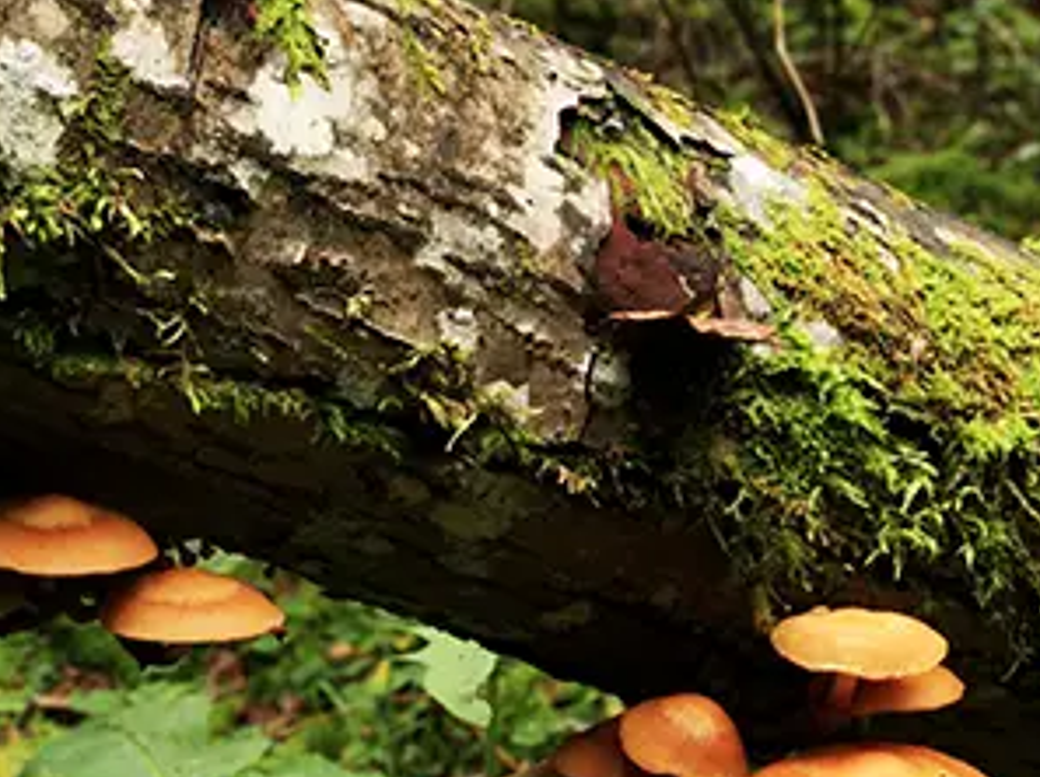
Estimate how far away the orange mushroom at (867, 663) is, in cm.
195.1
